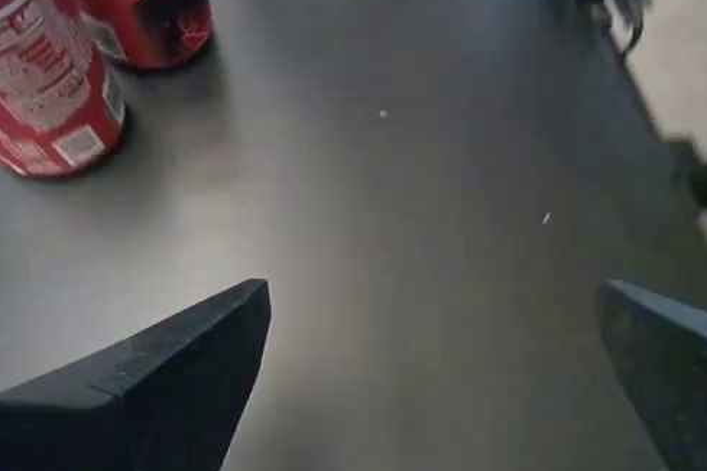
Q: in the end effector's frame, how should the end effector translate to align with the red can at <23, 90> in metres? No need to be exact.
left 0.15m and up 0.04m
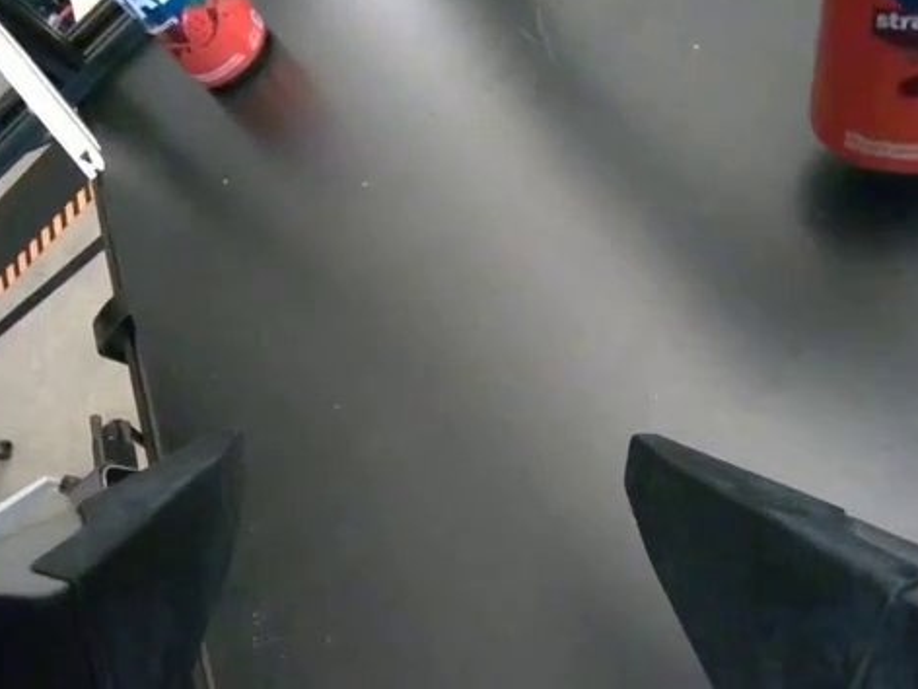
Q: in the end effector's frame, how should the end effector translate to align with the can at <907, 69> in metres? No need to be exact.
right 0.14m and up 0.07m
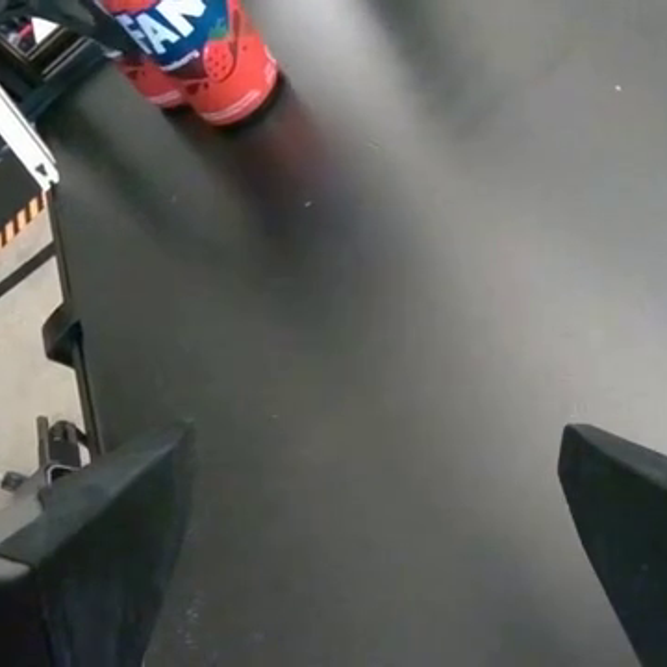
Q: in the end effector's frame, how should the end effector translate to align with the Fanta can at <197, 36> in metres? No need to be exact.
left 0.09m and up 0.10m
